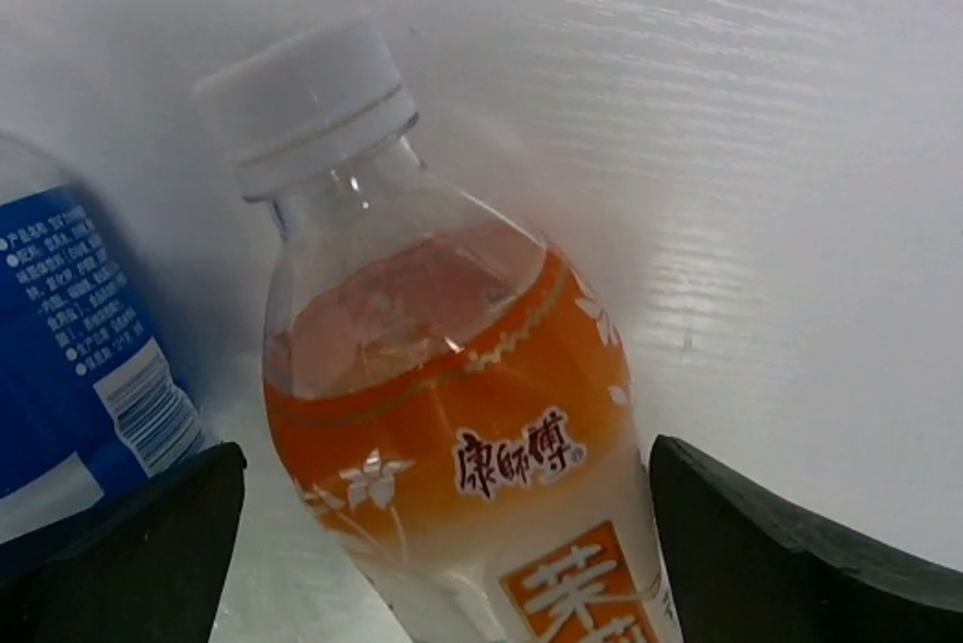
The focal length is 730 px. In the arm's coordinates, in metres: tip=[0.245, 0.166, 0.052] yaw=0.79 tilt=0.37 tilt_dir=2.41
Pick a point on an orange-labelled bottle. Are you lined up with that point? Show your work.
Orange-labelled bottle: pixel (487, 468)
Going straight down, the gripper lands at: (445, 454)
Offset right in the picture ≈ 0.008 m
Offset up in the picture ≈ 0.019 m
Picture right, in the arm's axes = (cos(yaw), sin(yaw)) = (cos(0.79), sin(0.79)) = (0.704, 0.710)
Picture up, in the arm's axes = (-sin(yaw), cos(yaw)) = (-0.710, 0.704)
Move = offset right · picture right + offset up · picture up = 0.008 · (0.704, 0.710) + 0.019 · (-0.710, 0.704) = (-0.008, 0.019) m
Target = tip + move = (0.245, 0.166) + (-0.008, 0.019) = (0.237, 0.185) m
Length of the move = √((-0.008)² + 0.019²) = 0.021 m
Lined up (within 0.02 m)? 0.021 ≥ 0.02, so no
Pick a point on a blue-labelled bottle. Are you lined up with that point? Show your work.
Blue-labelled bottle: pixel (8, 376)
Going straight down, the gripper lands at: (445, 454)
Offset right in the picture ≈ -0.070 m
Offset up in the picture ≈ 0.031 m
Picture right, in the arm's axes = (cos(yaw), sin(yaw)) = (cos(0.79), sin(0.79)) = (0.704, 0.710)
Picture up, in the arm's axes = (-sin(yaw), cos(yaw)) = (-0.710, 0.704)
Move = offset right · picture right + offset up · picture up = -0.070 · (0.704, 0.710) + 0.031 · (-0.710, 0.704) = (-0.071, -0.028) m
Target = tip + move = (0.245, 0.166) + (-0.071, -0.028) = (0.174, 0.138) m
Length of the move = √((-0.071)² + (-0.028)²) = 0.076 m
Lined up (within 0.02 m)? 0.076 ≥ 0.02, so no
